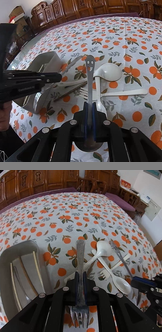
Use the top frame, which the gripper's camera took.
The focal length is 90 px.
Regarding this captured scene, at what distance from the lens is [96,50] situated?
0.959 ft

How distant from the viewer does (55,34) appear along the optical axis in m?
0.603

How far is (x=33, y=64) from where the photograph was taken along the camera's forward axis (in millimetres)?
317

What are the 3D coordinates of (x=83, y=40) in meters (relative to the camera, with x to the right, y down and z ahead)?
(0.007, -0.181, 0.371)

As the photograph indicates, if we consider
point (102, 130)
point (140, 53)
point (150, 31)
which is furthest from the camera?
point (150, 31)

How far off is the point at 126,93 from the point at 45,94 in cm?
21.4

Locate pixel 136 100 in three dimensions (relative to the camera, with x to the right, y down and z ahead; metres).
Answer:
(0.114, 0.039, 0.155)

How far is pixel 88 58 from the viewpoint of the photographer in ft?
0.583

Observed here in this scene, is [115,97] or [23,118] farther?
[23,118]

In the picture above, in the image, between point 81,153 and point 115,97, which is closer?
point 81,153

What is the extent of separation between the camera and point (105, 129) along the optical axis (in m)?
0.070

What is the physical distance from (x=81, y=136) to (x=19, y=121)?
29.2 centimetres

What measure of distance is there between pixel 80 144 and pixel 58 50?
391 millimetres

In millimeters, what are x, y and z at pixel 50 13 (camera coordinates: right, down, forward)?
(-599, -1242, 1233)

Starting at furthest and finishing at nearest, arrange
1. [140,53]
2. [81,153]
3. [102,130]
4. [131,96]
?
1. [140,53]
2. [131,96]
3. [81,153]
4. [102,130]

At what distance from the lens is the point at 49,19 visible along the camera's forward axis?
4.388ft

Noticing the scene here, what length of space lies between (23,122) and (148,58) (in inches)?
17.17

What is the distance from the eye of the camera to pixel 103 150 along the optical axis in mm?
122

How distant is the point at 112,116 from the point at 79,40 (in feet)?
1.163

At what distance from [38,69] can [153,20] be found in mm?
741

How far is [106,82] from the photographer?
207 millimetres

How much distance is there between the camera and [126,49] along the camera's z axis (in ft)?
0.818

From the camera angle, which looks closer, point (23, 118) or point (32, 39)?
point (23, 118)
